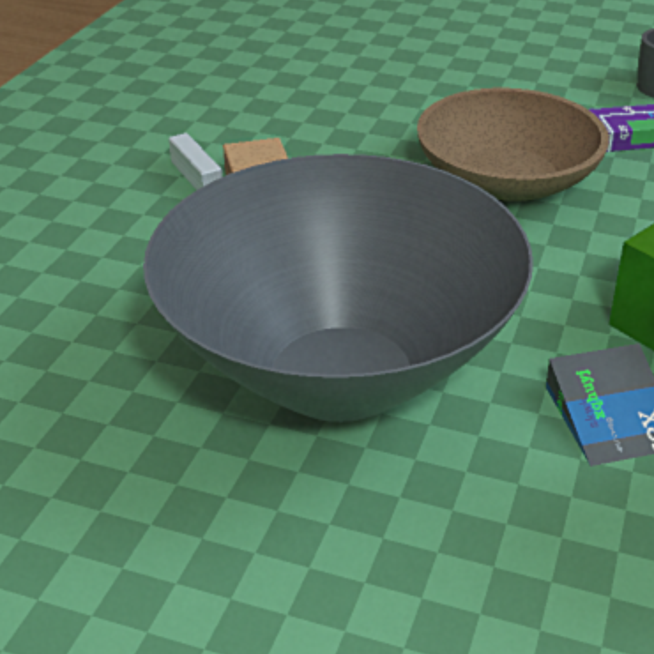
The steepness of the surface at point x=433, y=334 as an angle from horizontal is 49°.
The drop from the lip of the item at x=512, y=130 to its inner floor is 2.8 centimeters.
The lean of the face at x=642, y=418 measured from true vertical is 71°.
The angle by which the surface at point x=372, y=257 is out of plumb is 38°.
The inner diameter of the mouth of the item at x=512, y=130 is 10.5 centimeters.
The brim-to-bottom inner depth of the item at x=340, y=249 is 6.9 centimeters.
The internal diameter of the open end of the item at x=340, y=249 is 16.3 centimeters.
